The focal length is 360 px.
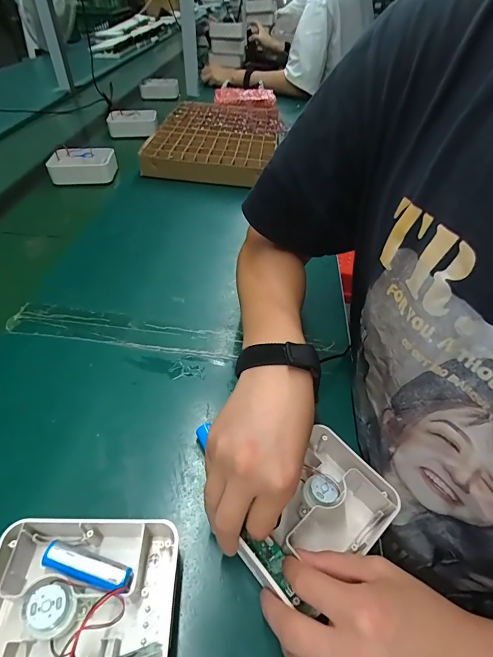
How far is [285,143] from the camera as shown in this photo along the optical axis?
1.048ft

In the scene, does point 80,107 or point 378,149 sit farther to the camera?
point 80,107

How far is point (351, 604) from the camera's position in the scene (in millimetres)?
213

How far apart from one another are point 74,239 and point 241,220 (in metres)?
0.312

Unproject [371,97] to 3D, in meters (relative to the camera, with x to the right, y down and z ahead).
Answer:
(0.089, -0.165, 0.256)

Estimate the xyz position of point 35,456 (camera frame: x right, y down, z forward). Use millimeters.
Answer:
(-204, 123, 347)

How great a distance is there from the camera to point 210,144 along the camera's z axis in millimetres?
819

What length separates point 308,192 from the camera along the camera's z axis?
31.1cm

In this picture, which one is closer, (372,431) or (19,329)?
(372,431)

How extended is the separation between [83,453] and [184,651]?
18.5 cm

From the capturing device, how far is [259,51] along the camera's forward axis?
1519 mm

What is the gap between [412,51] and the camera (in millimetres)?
233

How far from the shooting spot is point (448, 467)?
27.6cm

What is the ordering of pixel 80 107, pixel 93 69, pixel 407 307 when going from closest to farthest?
1. pixel 407 307
2. pixel 80 107
3. pixel 93 69

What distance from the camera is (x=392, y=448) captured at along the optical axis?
0.302 m

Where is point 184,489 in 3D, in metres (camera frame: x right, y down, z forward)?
(-0.059, 0.152, 0.338)

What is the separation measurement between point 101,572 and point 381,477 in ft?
0.777

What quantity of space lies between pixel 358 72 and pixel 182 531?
39.2 cm

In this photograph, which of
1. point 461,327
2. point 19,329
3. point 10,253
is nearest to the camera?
point 461,327

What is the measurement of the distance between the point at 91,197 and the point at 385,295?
67.2 centimetres

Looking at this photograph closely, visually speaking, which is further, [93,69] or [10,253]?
[93,69]

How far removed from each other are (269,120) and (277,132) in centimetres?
9.5

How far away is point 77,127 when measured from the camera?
1.072 m
